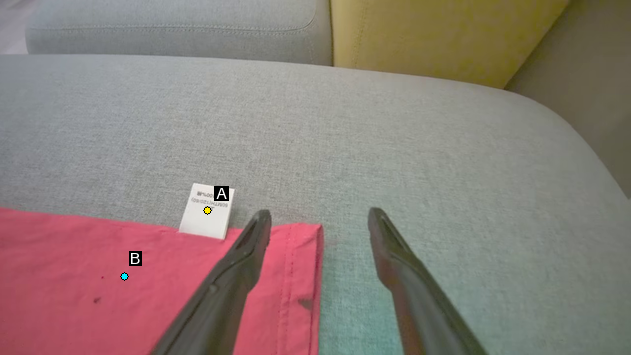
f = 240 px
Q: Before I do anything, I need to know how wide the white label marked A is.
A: About 2.9cm
